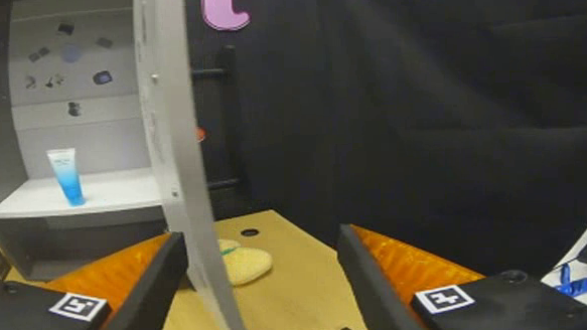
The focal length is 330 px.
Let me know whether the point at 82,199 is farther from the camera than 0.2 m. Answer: Yes
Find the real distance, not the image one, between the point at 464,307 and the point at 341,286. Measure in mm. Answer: ~620 mm
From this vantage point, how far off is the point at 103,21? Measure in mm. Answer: Maybe 649 mm.
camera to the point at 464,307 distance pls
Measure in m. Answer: Maybe 0.075 m.
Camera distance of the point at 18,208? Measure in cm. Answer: 47.5 cm, roughly.
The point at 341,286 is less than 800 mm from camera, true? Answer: Yes
